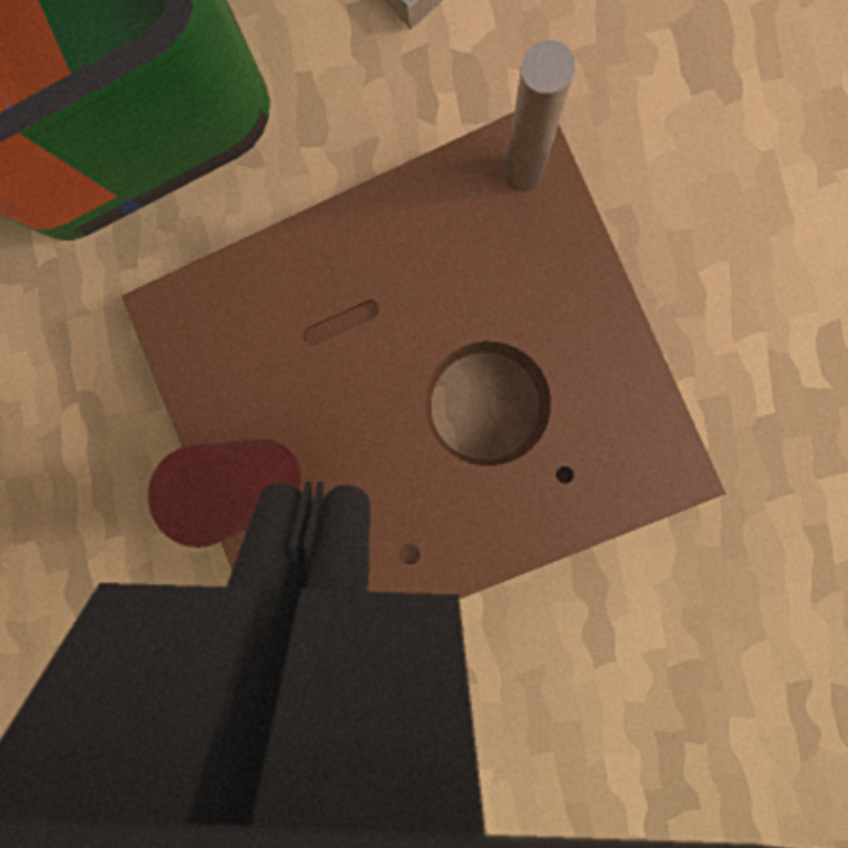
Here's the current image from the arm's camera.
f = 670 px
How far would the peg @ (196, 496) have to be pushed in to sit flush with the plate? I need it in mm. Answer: 58 mm
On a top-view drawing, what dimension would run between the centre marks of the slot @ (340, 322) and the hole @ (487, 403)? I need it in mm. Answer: 57 mm
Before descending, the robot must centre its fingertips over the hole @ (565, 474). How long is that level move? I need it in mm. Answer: 57 mm
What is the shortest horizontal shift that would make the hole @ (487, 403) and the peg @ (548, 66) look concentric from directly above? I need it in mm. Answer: 78 mm
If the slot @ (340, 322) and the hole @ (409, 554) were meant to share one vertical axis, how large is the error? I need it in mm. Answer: 82 mm
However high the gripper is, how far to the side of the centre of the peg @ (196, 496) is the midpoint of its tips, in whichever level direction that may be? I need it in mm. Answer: 46 mm
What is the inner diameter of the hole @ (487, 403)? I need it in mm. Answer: 42 mm
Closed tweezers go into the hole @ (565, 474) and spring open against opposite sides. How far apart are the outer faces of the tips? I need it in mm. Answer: 6 mm
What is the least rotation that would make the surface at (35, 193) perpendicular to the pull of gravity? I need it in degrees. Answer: 90 deg
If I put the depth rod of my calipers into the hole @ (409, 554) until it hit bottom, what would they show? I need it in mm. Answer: 3 mm
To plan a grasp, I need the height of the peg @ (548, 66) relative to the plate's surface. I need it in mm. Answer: 68 mm
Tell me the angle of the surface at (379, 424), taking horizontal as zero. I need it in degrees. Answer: 0 deg
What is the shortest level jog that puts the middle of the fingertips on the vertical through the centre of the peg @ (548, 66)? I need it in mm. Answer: 110 mm
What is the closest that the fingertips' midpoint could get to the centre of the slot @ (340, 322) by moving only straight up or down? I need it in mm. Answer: 55 mm
